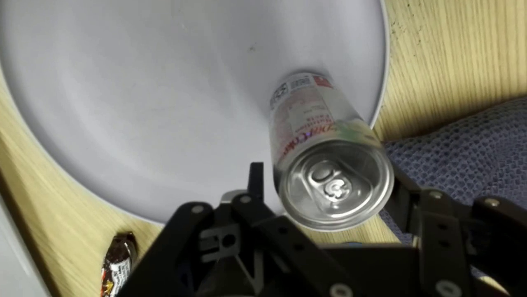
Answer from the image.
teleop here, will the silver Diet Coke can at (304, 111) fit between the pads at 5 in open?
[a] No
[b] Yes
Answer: [b] Yes
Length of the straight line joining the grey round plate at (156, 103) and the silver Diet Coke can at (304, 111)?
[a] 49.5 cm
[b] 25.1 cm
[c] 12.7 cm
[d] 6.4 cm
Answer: [c] 12.7 cm
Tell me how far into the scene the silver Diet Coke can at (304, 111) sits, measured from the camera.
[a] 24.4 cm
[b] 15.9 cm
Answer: [b] 15.9 cm
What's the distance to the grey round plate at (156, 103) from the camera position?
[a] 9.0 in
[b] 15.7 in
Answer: [a] 9.0 in
